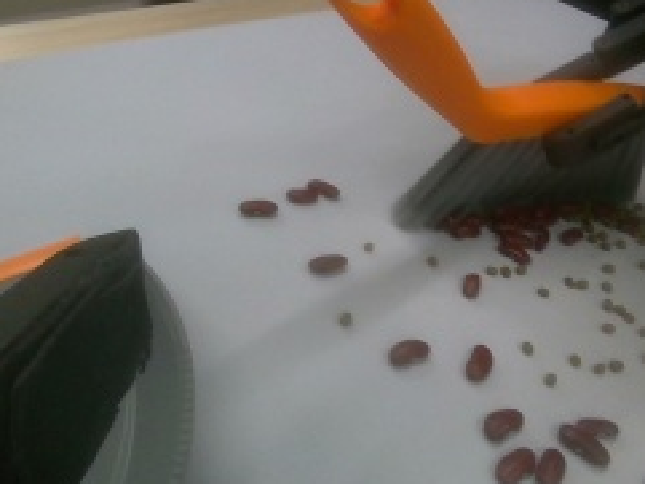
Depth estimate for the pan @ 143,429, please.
16.6 centimeters.
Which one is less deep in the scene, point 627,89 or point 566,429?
Point 566,429.
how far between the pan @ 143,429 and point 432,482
8.9 centimeters.
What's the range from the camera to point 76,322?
7.3 centimeters.
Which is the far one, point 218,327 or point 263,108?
Point 263,108.
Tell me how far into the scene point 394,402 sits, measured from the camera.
20.4 centimeters.
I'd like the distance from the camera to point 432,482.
18.4 centimeters.
